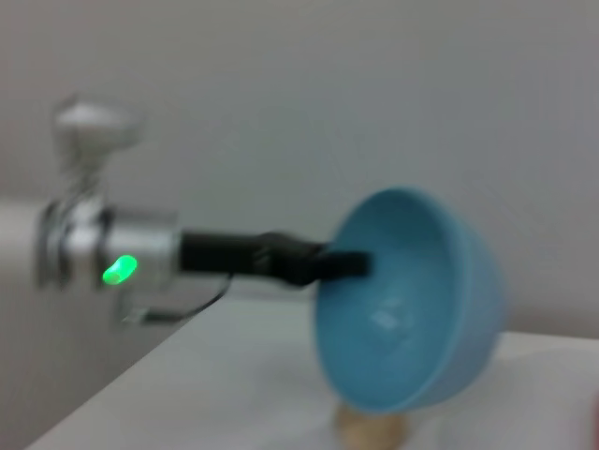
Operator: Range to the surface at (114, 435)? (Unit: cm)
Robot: 68.0 centimeters or so.
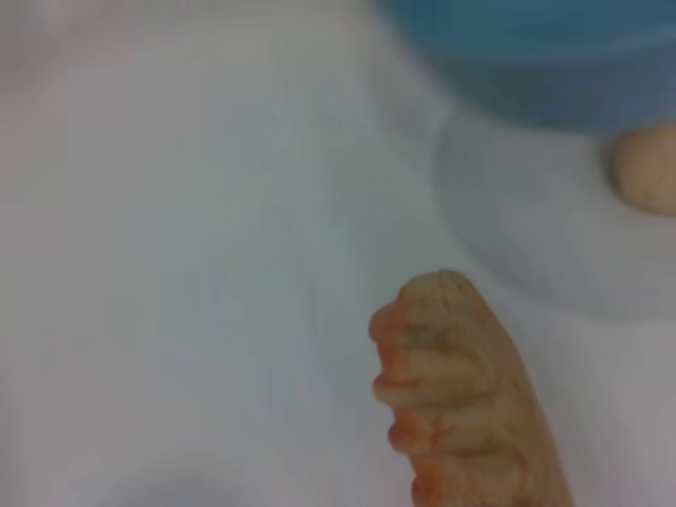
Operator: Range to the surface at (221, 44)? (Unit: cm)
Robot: 35.3 centimeters or so.
